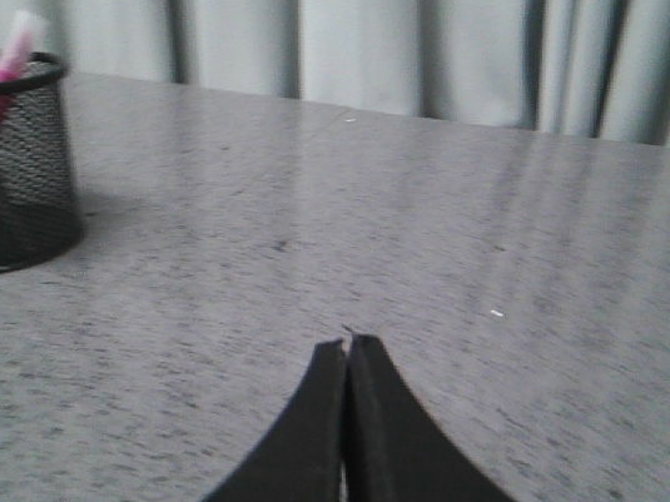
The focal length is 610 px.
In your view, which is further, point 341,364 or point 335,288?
point 335,288

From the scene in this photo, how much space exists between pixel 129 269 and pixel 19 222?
60mm

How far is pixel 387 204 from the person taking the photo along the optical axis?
0.409 metres

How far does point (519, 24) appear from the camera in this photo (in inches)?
22.50

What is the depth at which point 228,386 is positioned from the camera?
0.821 feet

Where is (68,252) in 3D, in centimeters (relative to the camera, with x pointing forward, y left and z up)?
(34.2, 14.5, 0.0)

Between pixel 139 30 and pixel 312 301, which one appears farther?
pixel 139 30

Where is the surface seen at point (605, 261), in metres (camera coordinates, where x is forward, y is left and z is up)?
(0.347, -0.154, -0.006)

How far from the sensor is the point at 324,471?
73 mm

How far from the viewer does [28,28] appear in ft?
1.111

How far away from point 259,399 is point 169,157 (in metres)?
0.285

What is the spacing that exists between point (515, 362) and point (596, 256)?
0.399 feet

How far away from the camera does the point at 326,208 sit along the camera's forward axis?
39.9cm

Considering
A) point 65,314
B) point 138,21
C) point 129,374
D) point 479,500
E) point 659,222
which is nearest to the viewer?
point 479,500

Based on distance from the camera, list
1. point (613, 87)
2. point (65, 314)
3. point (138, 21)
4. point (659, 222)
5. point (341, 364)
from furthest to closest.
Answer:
point (138, 21)
point (613, 87)
point (659, 222)
point (65, 314)
point (341, 364)

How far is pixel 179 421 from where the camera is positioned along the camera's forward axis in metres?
0.233

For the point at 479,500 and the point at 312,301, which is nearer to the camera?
the point at 479,500

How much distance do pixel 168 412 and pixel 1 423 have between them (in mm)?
58

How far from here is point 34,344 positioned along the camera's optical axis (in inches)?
10.66

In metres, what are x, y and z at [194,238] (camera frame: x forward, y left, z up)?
(0.358, 0.081, 0.007)

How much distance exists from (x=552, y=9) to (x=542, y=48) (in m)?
0.043

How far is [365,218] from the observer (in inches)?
15.25
